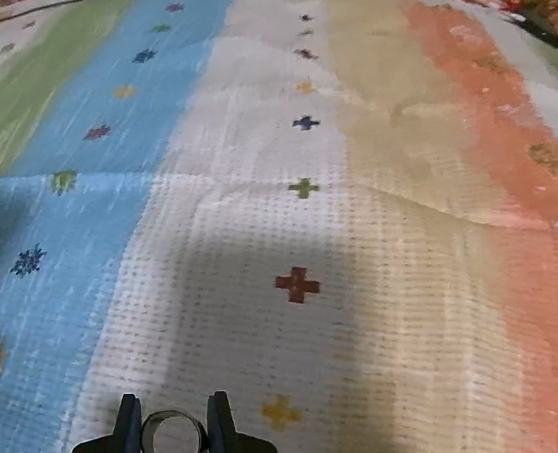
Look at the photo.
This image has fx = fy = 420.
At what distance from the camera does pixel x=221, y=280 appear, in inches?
It's about 7.5 inches away.
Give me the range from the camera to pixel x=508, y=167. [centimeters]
It's 26.3 centimeters away.
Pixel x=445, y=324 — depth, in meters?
0.182 meters, roughly.
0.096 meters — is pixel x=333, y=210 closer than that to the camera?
no
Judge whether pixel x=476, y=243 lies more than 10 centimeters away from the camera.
yes
